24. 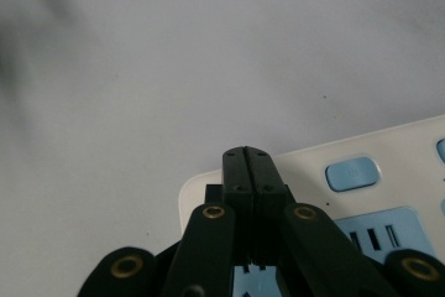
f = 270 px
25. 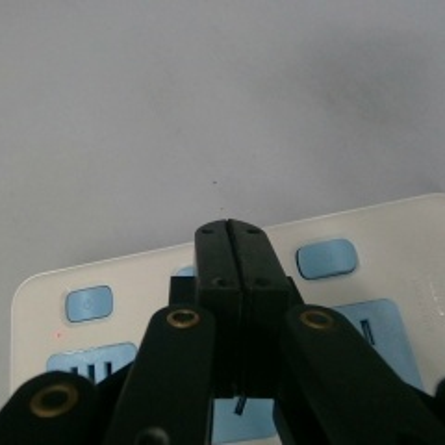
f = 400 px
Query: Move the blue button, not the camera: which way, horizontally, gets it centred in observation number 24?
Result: left
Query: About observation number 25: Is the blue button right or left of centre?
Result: right
